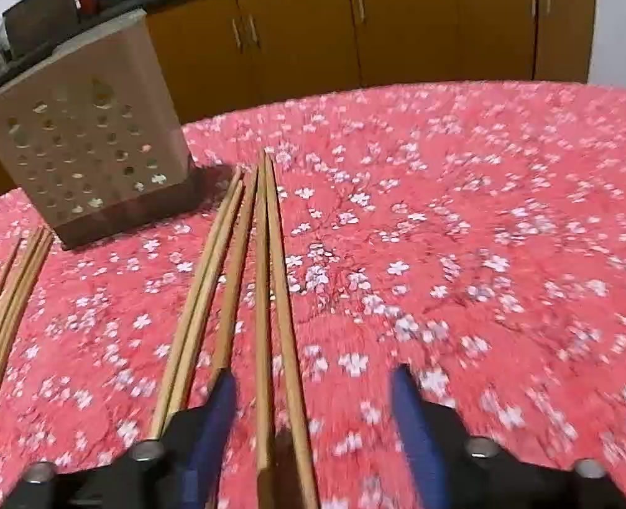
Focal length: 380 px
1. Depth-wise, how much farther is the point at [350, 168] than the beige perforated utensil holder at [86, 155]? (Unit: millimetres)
54 millimeters.
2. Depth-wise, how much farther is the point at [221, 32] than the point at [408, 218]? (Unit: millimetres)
913 millimeters.
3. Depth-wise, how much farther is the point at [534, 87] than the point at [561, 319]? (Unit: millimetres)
198 millimeters.
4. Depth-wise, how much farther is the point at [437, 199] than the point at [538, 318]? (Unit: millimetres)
74 millimeters.
